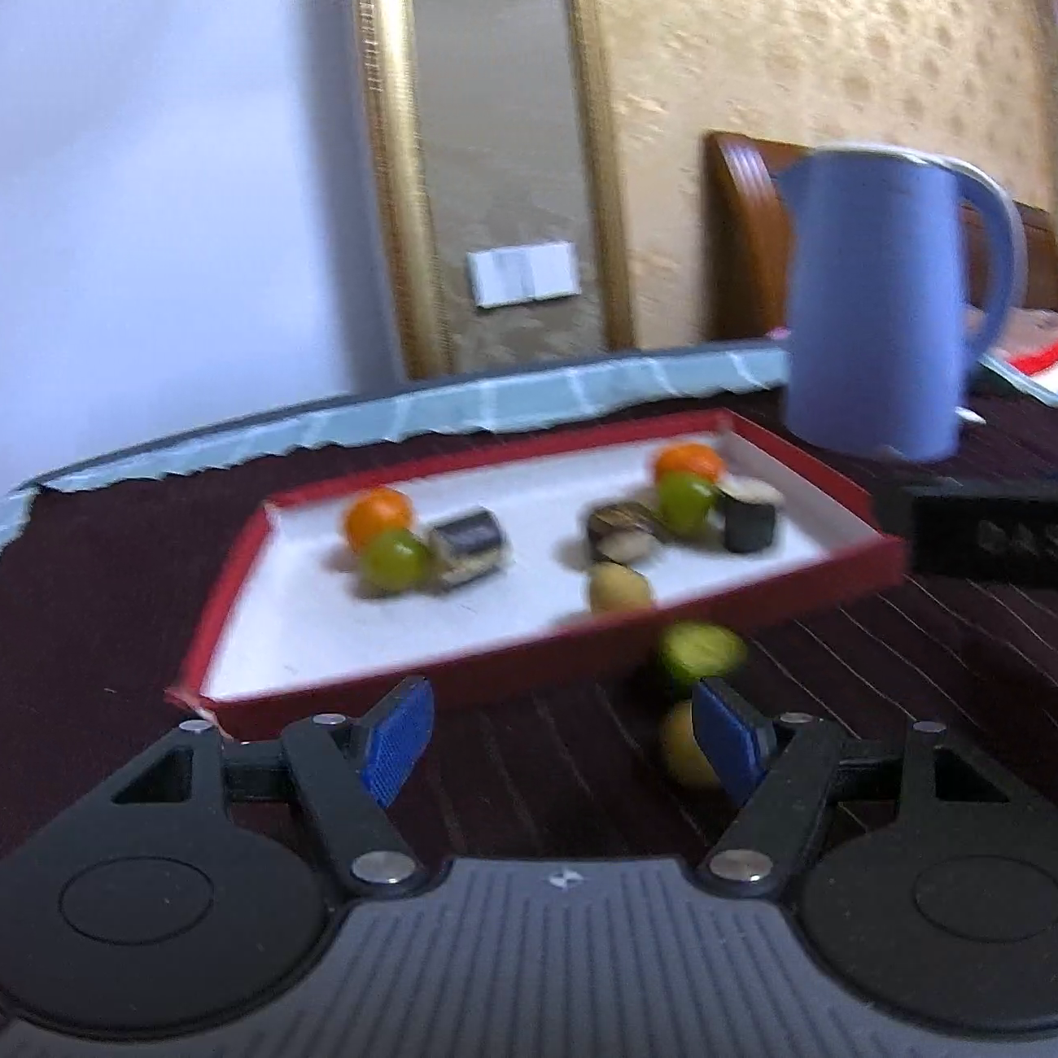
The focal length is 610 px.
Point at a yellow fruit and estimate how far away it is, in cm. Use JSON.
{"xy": [689, 769], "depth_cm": 18.5}
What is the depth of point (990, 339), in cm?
38.4
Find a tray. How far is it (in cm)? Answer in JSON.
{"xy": [291, 640], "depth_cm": 27.9}
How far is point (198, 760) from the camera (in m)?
0.078
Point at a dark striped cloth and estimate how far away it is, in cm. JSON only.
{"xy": [585, 773], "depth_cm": 20.2}
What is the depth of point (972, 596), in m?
0.251
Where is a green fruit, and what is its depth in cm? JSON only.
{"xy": [689, 497], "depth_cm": 31.0}
